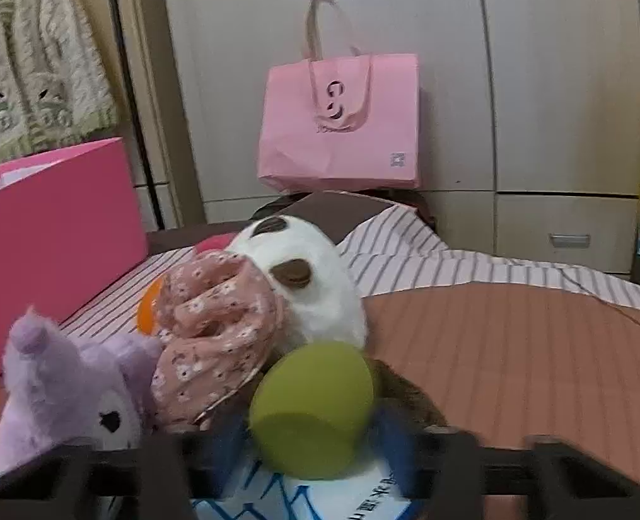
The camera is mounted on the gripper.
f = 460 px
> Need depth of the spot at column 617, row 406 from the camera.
17.8 cm, roughly.
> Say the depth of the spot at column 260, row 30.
Roughly 93.5 cm from the viewpoint.
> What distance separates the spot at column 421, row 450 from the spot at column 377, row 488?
Just about 5.6 cm.
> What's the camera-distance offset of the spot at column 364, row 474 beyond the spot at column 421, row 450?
Just about 5.2 cm.
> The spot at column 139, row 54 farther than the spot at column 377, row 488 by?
Estimated 99.9 cm.
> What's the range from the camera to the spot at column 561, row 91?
Approximately 82.4 cm.
